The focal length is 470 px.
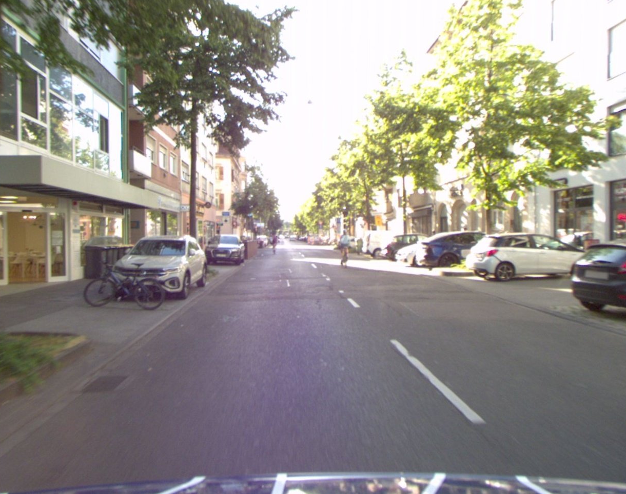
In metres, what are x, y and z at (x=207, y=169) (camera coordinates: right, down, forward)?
(-9.46, -6.76, 40.36)

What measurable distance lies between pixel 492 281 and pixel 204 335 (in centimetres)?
1116

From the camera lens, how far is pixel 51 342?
22.8 feet

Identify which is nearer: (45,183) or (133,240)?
(45,183)

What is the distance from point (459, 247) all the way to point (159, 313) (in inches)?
533

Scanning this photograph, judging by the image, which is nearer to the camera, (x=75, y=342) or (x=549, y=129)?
(x=75, y=342)

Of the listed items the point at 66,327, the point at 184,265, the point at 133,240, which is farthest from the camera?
the point at 133,240

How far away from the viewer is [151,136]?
22910 mm

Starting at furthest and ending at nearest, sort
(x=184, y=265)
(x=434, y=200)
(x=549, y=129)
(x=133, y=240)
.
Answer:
1. (x=434, y=200)
2. (x=133, y=240)
3. (x=549, y=129)
4. (x=184, y=265)

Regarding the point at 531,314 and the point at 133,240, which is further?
the point at 133,240

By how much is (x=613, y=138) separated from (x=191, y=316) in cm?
1758

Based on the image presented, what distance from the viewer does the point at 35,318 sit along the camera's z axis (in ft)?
28.2

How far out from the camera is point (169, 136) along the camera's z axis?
26776mm

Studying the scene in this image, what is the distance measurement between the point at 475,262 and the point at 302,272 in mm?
7162

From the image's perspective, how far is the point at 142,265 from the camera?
433 inches

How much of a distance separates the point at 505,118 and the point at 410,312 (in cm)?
926

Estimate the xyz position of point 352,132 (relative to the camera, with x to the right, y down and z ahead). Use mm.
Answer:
(3350, -10438, 42963)

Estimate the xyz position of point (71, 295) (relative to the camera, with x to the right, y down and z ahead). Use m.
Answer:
(-6.36, 1.27, 11.77)

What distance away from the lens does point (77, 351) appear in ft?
19.7

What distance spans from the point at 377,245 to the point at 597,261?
21.9m

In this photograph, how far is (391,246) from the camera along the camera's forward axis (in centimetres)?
2686

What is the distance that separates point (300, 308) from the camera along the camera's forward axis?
10.6 metres

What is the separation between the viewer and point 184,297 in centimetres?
1115
